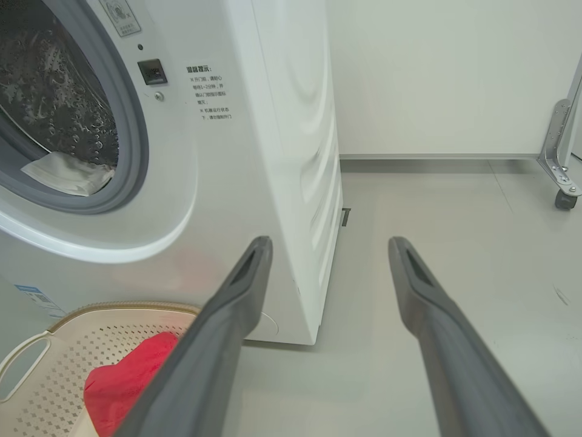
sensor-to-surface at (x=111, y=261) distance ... 46.8 centimeters
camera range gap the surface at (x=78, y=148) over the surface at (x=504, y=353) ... 8.9 centimeters
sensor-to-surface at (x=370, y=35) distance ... 77.3 centimeters
